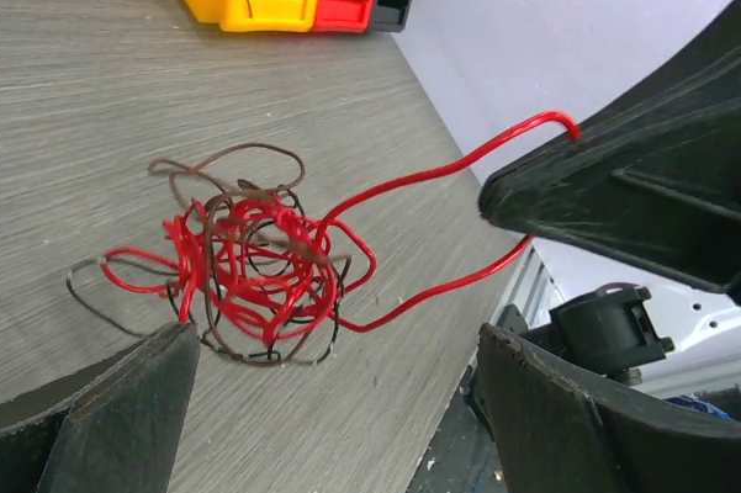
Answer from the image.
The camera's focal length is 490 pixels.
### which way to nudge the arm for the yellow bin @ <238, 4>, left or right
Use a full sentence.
Relative to the gripper, the yellow bin @ <238, 4> is on the left.

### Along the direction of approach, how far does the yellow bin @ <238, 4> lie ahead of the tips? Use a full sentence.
Along the tool axis, the yellow bin @ <238, 4> sits beyond the tool tip by 29.6 cm.

